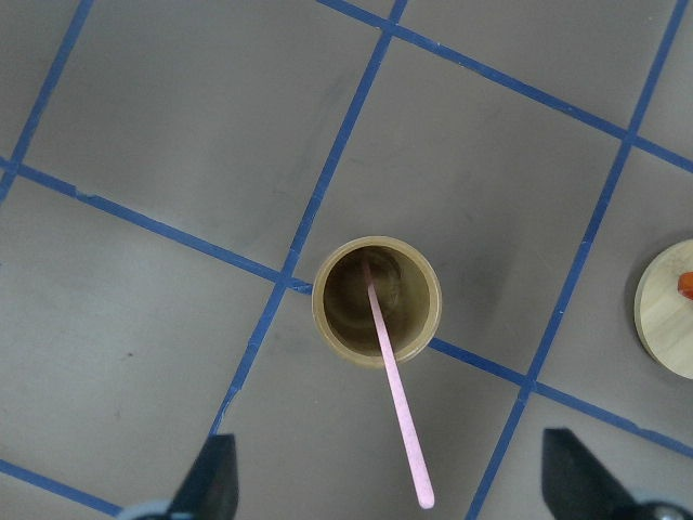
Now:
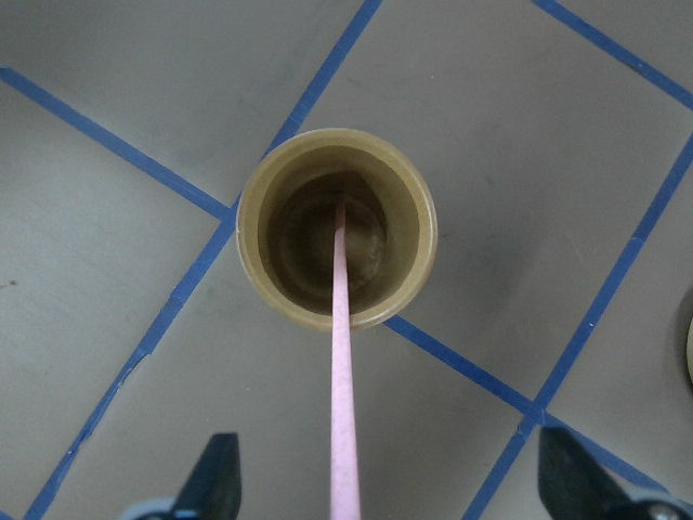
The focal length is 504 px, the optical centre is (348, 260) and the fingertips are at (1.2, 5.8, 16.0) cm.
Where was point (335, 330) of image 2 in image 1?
[388, 369]
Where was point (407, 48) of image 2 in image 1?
[392, 128]
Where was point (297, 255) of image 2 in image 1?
[338, 301]
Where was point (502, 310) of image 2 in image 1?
[494, 313]
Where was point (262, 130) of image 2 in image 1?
[294, 210]
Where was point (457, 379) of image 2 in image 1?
[467, 369]
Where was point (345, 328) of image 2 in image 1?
[394, 366]
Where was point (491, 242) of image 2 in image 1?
[477, 263]
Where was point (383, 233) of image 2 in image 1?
[397, 274]
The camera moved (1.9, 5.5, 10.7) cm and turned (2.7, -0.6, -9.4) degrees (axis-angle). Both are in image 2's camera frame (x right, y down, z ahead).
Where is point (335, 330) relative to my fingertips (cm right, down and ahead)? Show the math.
Same point in image 1: (388, 369)
Lens distortion: small
Without the rotation = (388, 369) rotated by (-2.7, 0.6, 9.4) degrees = (373, 400)
Parallax in y = 400 - 330 = 70 px
Pixels from centre = 400 - 260 = 140 px
Depth = (focal length * move down - pixels from centre * move ahead) / parallax = (504 * 5.5 - 140 * 10.7) / 70 = (2772 - 1498) / 70 = 1274 / 70 = 18.2 cm
Right of the camera = (x - centre x) * depth / focal length = (335 - 348) * 18.2 / 504 = -0.5 cm
Down from the camera = (y - centre y) * depth / focal length = (330 - 260) * 18.2 / 504 = 2.5 cm
From the fingertips = (right, down, depth) - fingertips = (-0.5, 2.5, 18.2) - (1.2, 5.8, 16.0) = (-1.7, -3.3, 2.2) cm
Between the fingers? no
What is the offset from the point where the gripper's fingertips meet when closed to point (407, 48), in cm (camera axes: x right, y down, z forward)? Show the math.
Same point in image 1: (392, 128)
Lens distortion: small
Without the rotation = (392, 128) rotated by (-2.7, 0.6, 9.4) degrees = (416, 162)
Parallax in y = 162 - 48 = 114 px
Pixels from centre = 162 - 260 = -98 px
Depth = (focal length * move down - pixels from centre * move ahead) / parallax = (504 * 5.5 - (-98) * 10.7) / 114 = (2772 - (-1048.6)) / 114 = 3820.6 / 114 = 33.5 cm
Right of the camera = (x - centre x) * depth / focal length = (407 - 348) * 33.5 / 504 = 3.9 cm
Down from the camera = (y - centre y) * depth / focal length = (48 - 260) * 33.5 / 504 = -14.1 cm
From the fingertips = (right, down, depth) - fingertips = (3.9, -14.1, 33.5) - (1.2, 5.8, 16.0) = (2.7, -19.9, 17.5) cm
Between the fingers? no
